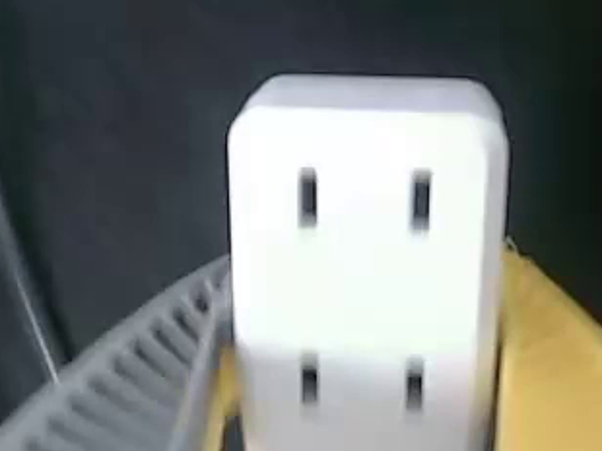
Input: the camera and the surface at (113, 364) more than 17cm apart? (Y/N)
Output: N.
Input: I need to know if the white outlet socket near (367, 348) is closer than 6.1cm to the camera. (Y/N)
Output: N.
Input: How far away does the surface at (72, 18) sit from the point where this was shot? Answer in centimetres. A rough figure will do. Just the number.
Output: 16
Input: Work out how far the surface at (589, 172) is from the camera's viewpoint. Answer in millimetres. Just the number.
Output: 143
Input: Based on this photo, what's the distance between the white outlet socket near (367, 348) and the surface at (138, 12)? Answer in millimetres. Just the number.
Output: 84
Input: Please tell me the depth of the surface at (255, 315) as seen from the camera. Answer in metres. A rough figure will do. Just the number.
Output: 0.11
